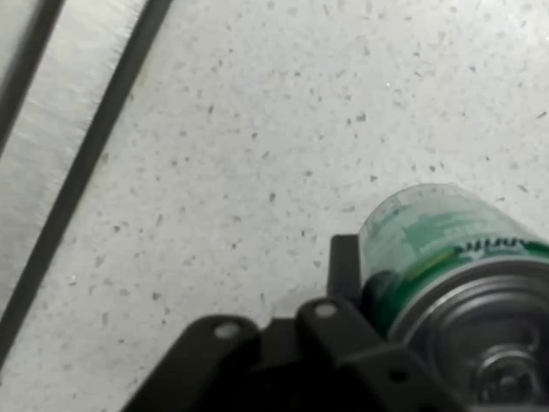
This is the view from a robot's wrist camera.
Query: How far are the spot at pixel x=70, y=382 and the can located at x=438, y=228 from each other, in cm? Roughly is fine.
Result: They're about 15 cm apart.
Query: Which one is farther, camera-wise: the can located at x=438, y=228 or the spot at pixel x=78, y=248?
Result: The spot at pixel x=78, y=248 sits farther back.
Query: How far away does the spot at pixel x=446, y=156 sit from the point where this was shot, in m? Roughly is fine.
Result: Somewhere near 0.22 m.
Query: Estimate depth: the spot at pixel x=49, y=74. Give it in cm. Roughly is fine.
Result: Close to 20 cm.
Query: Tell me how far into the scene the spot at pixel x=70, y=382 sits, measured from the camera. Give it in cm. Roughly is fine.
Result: I'd estimate 24 cm.
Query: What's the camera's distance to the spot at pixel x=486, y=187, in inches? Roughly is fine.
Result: It's about 9 in away.
